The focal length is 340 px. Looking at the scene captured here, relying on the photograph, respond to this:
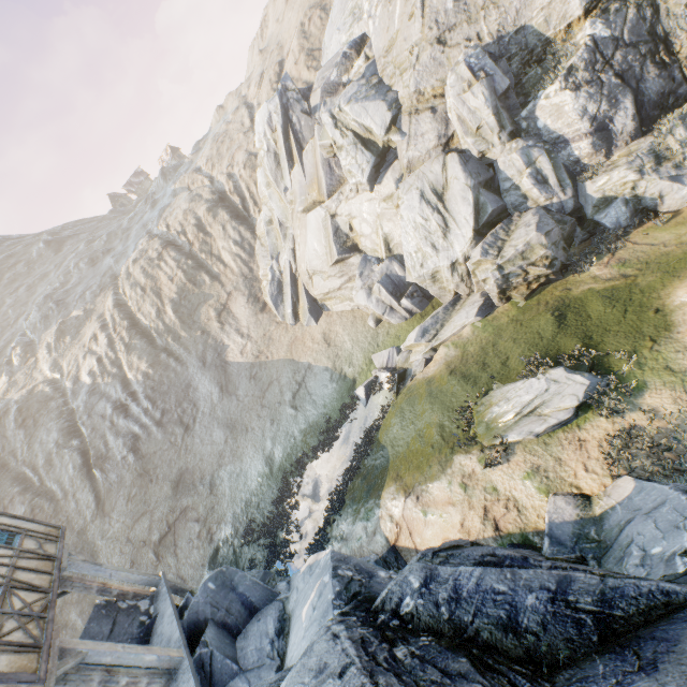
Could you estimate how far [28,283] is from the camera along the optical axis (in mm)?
64812

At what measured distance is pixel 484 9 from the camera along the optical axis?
14602mm

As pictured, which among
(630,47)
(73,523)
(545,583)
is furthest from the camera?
(73,523)

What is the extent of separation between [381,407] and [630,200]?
1293 centimetres

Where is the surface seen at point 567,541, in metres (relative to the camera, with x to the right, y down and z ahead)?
(4.67, 4.13, 7.16)

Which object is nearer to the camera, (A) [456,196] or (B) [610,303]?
(B) [610,303]

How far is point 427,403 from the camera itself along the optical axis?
575 inches

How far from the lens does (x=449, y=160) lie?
16.5 m

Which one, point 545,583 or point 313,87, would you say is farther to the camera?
point 313,87

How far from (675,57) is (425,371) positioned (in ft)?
47.2

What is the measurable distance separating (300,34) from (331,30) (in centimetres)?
1164

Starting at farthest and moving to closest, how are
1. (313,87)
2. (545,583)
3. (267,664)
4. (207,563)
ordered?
(313,87) → (207,563) → (267,664) → (545,583)

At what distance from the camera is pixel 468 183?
15.5 meters

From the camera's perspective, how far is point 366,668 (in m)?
3.78

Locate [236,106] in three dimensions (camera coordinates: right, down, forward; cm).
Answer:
(-1536, -3404, 4941)

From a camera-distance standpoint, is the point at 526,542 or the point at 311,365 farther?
the point at 311,365

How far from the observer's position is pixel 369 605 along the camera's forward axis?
6.15 metres

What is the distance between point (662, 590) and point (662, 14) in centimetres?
1787

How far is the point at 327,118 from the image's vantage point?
20.1 meters

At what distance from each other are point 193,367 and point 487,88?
2855 cm

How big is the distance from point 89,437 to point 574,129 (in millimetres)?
39788

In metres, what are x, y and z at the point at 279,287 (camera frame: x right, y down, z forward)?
(-5.28, -4.66, 28.42)

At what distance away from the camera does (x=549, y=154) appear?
46.4 ft
